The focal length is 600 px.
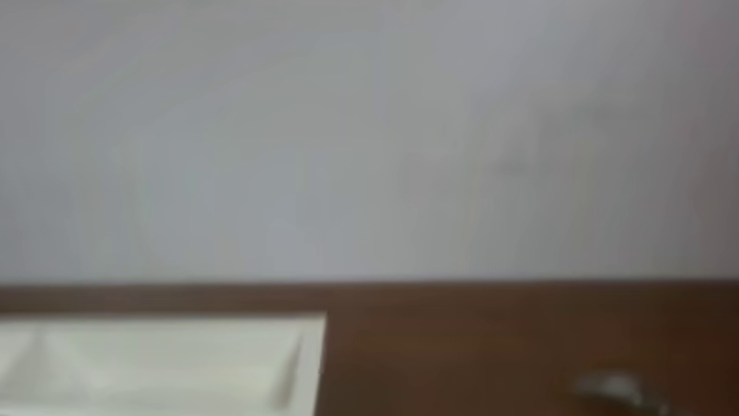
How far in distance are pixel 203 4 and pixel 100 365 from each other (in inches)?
14.26

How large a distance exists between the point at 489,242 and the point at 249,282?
27.5 cm

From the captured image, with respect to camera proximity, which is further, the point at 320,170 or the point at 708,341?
the point at 320,170

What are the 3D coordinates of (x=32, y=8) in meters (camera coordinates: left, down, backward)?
(0.351, -0.209, -0.590)

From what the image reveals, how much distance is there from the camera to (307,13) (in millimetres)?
589

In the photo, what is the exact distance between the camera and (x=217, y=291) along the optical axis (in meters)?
0.66

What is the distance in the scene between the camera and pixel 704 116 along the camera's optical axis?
0.61m

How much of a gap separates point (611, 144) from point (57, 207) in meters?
0.61

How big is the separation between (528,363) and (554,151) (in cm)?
21.9

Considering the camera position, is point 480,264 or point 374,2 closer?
point 374,2

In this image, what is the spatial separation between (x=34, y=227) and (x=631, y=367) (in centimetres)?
64.9

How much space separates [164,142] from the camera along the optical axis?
0.64 m

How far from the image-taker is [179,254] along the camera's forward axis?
680 millimetres

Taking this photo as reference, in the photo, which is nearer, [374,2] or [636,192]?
[374,2]

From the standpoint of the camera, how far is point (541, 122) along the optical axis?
618 millimetres

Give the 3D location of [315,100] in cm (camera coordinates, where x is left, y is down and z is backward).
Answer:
(5.7, -11.0, -61.7)

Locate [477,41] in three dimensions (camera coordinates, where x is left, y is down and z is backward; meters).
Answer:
(-0.101, -0.159, -0.594)

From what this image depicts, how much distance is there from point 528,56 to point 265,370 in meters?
0.39

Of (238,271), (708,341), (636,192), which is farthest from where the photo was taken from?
(238,271)

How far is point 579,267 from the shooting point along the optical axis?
0.67 meters

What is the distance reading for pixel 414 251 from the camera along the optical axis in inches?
26.34

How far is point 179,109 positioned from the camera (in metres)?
0.62

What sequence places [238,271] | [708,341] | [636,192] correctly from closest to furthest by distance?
[708,341]
[636,192]
[238,271]
